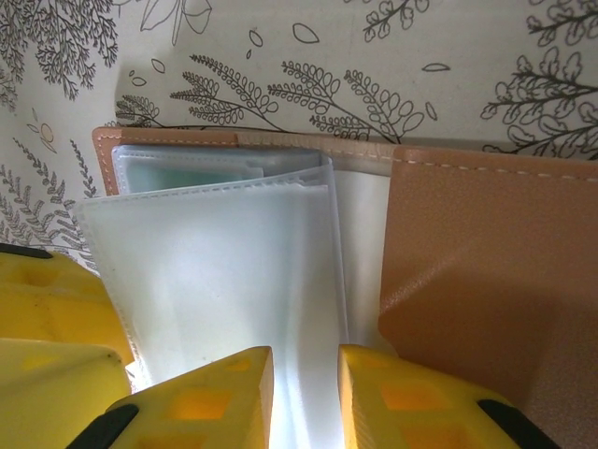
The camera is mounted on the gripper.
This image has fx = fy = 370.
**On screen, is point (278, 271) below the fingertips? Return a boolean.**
False

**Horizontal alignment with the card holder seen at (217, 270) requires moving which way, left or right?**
Left

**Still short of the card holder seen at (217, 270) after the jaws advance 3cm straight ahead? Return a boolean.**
False

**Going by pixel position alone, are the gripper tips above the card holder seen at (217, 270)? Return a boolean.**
False

